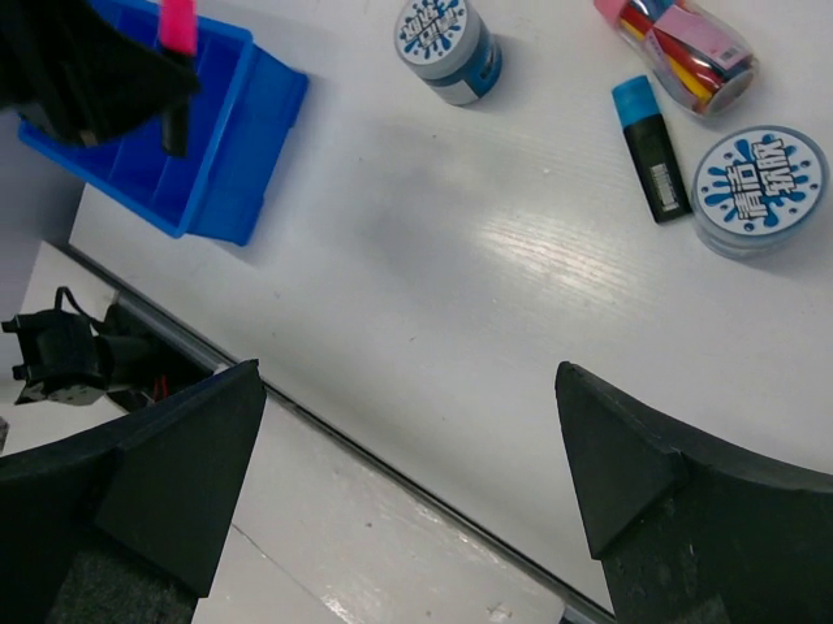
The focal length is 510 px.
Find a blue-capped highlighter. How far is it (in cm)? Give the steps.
Location: (651, 146)
Endpoints: (628, 81), (674, 219)
Size in the image = √((674 − 628)² + (219 − 81)²) = 145 px
Physical size ≈ 10.6 cm
Depth = focal length × physical size / size in the image = 510 × 10.6 / 145 = 37.3 cm
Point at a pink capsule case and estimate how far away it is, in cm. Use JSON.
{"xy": [680, 37], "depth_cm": 32.3}
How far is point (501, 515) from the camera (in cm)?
40.3
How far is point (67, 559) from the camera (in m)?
0.070
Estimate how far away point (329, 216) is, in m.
0.498
